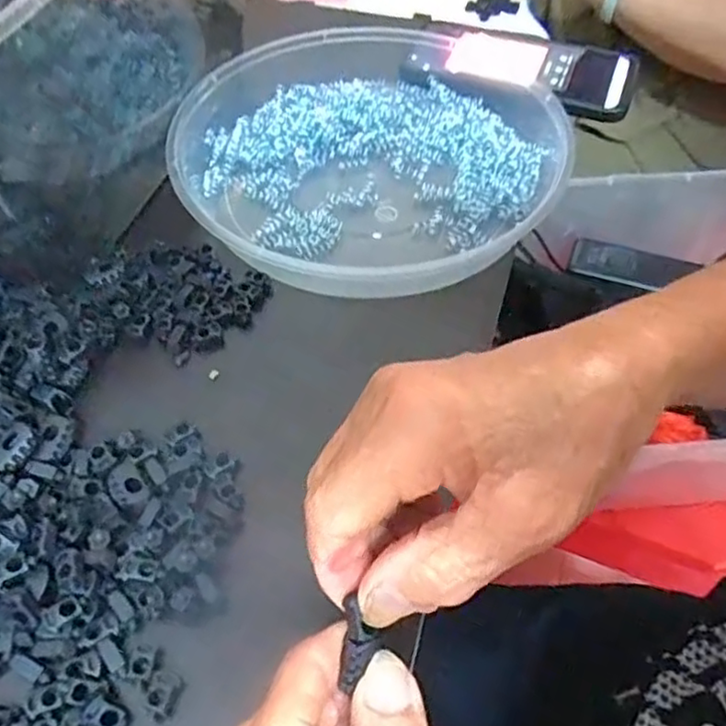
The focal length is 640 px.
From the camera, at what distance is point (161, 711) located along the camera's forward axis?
0.231 m

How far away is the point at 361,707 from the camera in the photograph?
7.39 inches

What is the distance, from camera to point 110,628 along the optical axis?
246mm

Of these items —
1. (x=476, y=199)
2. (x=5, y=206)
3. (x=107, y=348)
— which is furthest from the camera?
(x=476, y=199)

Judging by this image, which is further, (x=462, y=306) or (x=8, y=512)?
(x=462, y=306)

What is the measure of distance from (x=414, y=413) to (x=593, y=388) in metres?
0.054

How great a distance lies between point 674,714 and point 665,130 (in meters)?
0.689

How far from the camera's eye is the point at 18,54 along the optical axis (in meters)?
0.310

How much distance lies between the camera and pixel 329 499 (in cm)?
18.3

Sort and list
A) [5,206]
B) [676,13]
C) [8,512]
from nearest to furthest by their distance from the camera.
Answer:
[8,512]
[5,206]
[676,13]

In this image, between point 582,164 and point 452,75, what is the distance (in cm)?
37.6

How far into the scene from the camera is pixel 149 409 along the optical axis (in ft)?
1.064

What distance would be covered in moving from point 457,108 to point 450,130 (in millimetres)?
24

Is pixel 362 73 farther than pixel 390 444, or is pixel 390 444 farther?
pixel 362 73

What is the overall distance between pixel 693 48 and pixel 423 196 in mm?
446

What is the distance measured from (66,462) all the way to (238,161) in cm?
22.0

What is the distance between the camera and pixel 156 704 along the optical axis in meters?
0.232

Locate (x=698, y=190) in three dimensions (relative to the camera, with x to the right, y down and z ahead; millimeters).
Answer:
(331, -170, 636)

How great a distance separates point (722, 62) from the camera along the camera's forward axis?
65.1 centimetres

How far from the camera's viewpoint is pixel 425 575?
17.9 centimetres

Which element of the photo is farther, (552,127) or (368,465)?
(552,127)

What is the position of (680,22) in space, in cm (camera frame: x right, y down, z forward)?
(31.1, -33.3, 63.0)

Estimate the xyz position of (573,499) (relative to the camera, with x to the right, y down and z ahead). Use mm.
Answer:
(57, 37, 175)
